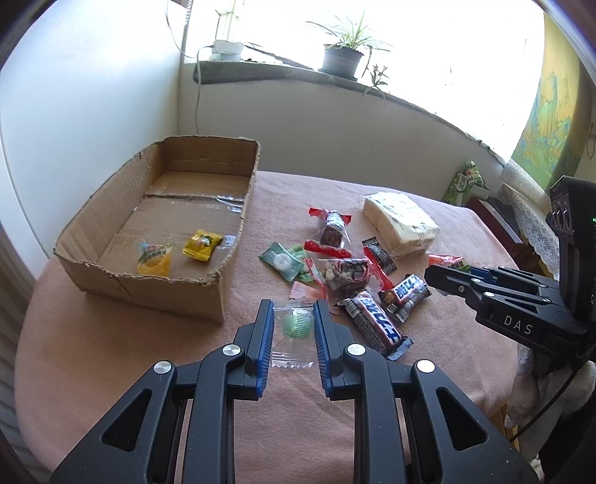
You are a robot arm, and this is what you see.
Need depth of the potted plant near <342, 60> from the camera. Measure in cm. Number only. 53.5
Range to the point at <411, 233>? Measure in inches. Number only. 10.2
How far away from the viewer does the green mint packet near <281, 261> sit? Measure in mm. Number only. 228
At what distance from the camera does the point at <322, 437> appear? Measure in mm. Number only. 119
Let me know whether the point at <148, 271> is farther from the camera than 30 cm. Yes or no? No.
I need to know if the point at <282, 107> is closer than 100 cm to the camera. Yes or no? Yes.
